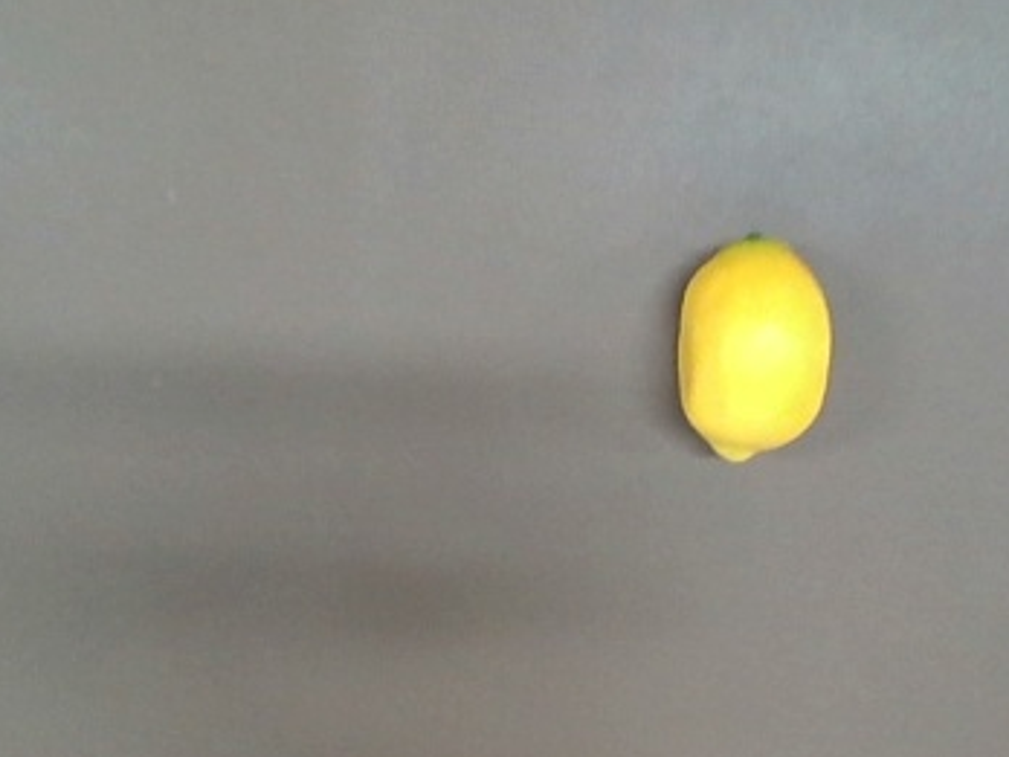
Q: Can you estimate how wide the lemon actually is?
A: 0.059 m
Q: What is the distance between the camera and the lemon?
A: 0.433 m
